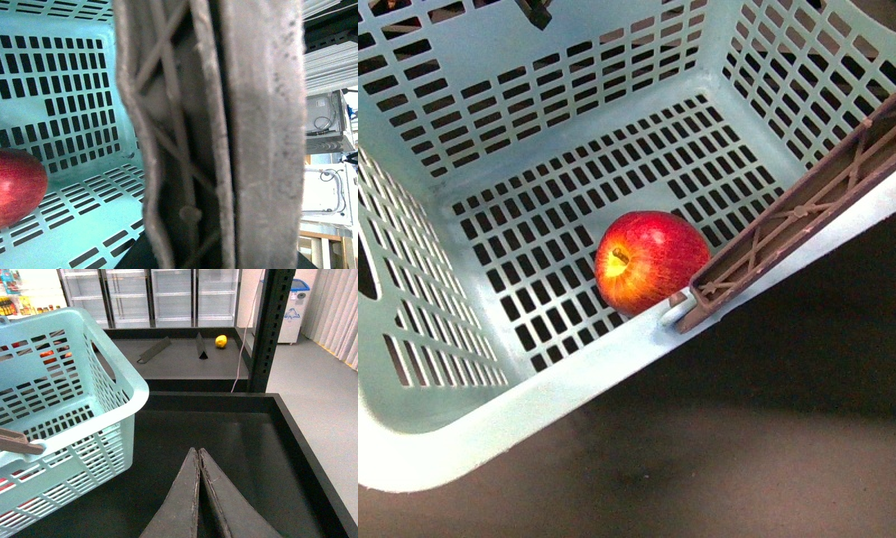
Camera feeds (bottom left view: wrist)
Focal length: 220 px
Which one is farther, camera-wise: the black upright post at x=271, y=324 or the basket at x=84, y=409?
the black upright post
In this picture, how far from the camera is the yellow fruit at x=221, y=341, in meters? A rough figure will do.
~1.30 meters
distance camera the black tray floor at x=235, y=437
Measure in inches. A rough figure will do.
~27 inches
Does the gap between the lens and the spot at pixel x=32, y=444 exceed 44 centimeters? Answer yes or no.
no
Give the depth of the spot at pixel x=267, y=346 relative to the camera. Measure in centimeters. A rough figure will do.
~69 centimeters
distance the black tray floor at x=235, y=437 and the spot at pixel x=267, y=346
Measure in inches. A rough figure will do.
~12 inches
